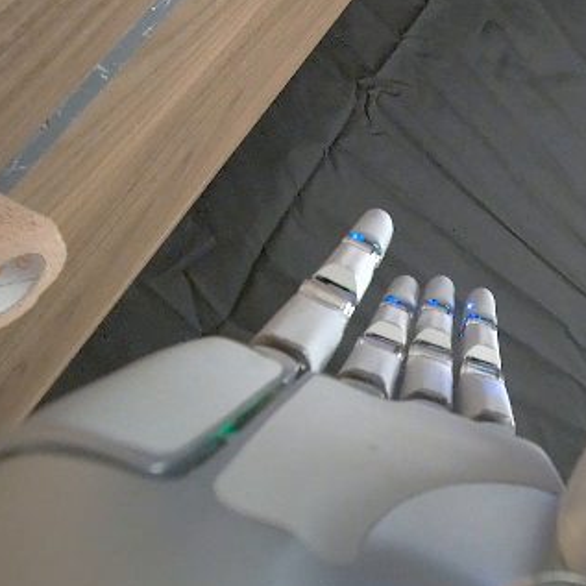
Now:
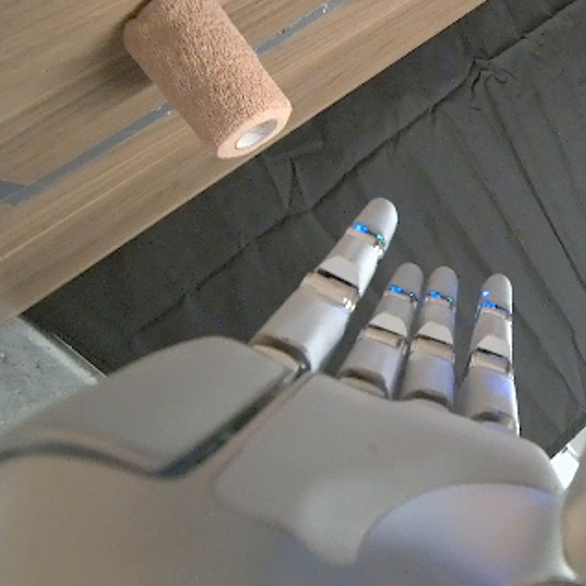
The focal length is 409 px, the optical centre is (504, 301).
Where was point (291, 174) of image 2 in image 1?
[189, 288]
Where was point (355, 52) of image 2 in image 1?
[196, 119]
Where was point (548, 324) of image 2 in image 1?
[536, 328]
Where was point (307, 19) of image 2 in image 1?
[83, 95]
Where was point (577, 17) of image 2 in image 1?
out of view
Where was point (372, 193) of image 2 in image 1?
[294, 268]
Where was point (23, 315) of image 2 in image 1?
out of view
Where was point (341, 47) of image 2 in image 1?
[168, 118]
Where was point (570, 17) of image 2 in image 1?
out of view
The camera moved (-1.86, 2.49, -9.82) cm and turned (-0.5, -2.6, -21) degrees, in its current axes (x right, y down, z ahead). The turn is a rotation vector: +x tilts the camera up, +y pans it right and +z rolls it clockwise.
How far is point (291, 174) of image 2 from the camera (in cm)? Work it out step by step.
Same point in image 1: (189, 288)
Lens distortion: small, but non-square pixels can throw off triangulation
Estimated depth ~ 67.6 cm
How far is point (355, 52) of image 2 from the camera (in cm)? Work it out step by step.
Same point in image 1: (196, 119)
Lens distortion: small, but non-square pixels can throw off triangulation
Estimated depth ~ 50.2 cm
